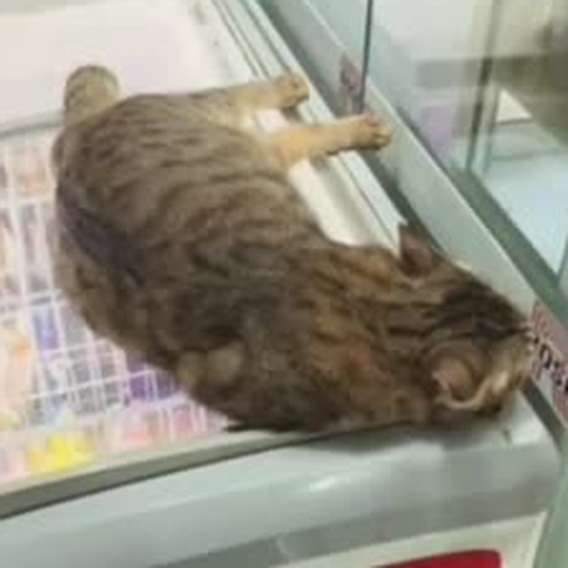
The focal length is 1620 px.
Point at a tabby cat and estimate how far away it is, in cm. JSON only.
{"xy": [262, 270], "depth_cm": 150.4}
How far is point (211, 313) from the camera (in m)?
1.483
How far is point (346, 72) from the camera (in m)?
1.972
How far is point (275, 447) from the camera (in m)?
1.385
